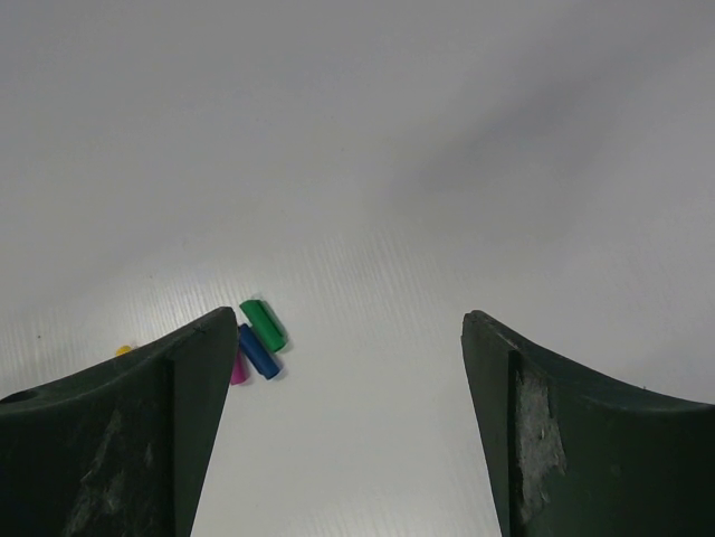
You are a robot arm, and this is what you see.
* **remaining stroke from the fingertips to the blue pen cap:** 67 mm.
* **the blue pen cap offset left or right of the fingertips:** Left by 76 mm.
